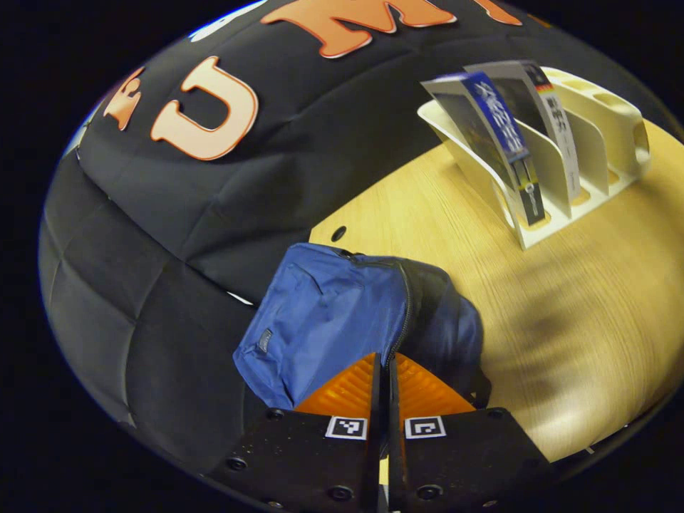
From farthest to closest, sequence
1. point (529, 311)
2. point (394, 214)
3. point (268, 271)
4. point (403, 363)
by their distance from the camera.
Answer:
point (268, 271)
point (394, 214)
point (529, 311)
point (403, 363)

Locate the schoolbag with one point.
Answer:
[358, 313]

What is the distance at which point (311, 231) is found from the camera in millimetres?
726

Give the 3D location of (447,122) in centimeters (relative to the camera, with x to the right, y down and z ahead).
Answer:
(16.2, -25.7, 28.3)

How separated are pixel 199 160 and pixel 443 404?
688 mm

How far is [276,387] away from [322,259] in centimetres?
22.9

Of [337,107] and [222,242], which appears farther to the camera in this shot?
[222,242]

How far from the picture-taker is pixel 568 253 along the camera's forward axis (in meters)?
0.170

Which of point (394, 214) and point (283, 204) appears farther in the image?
point (283, 204)

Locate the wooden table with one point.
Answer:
(607,306)

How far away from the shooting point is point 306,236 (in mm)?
737

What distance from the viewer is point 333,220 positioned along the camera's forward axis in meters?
0.655

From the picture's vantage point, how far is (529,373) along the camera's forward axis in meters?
0.145

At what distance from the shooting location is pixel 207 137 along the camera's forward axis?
1.355 feet

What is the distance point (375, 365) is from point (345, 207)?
57.6 centimetres

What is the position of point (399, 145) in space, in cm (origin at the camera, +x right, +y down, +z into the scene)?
(13.1, -31.3, 48.5)

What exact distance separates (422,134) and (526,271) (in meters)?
0.439

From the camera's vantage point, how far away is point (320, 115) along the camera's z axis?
16.23 inches

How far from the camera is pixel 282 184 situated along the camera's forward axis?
57.1cm

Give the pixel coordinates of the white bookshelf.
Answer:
[564,164]
